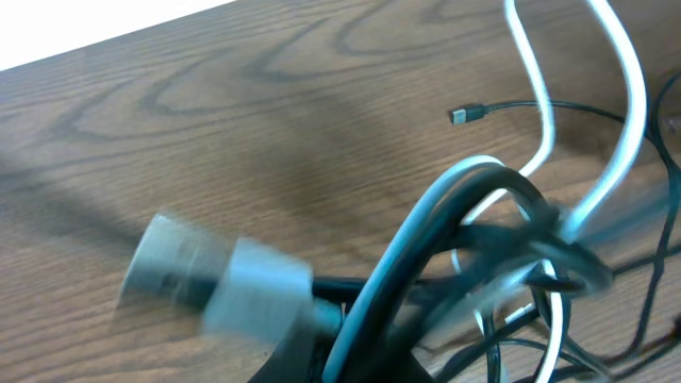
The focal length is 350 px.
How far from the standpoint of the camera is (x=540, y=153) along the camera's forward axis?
315 mm

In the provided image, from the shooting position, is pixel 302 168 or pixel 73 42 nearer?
pixel 302 168

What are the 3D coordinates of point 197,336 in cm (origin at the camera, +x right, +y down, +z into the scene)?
(-11.6, 11.5, 27.2)

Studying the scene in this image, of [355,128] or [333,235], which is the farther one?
[355,128]

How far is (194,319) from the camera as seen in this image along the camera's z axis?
0.277 metres

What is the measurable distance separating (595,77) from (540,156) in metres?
0.112

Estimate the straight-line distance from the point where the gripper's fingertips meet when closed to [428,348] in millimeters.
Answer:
199

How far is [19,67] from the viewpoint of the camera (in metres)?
0.365

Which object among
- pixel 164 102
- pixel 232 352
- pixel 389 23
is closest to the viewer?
pixel 232 352

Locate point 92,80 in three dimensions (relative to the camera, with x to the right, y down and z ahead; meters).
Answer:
(-0.263, -0.117, 0.357)

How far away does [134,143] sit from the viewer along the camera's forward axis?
33.1 centimetres

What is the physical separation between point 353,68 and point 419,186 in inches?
5.55

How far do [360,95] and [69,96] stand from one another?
0.299 meters

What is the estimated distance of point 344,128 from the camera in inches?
12.98

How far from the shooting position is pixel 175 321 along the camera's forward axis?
0.276 metres

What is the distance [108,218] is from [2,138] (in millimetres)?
149

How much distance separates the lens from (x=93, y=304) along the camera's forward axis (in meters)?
0.283

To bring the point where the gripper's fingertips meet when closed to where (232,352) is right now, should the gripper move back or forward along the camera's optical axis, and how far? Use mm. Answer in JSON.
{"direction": "forward", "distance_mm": 172}

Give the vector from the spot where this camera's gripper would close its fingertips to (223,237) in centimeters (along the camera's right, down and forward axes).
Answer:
(-10.2, 0.6, 20.3)

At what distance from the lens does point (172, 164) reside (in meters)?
0.323

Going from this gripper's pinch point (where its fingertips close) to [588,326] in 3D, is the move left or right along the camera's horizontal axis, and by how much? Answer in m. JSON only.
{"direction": "right", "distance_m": 0.192}

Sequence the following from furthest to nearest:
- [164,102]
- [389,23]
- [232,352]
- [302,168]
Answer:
[389,23] > [164,102] > [302,168] > [232,352]

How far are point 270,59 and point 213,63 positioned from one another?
0.198 ft

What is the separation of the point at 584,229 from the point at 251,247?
284mm

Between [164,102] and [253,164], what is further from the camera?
[164,102]

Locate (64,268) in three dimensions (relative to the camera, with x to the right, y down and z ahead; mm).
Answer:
(-239, 66, 293)

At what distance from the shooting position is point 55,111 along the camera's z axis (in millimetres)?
346
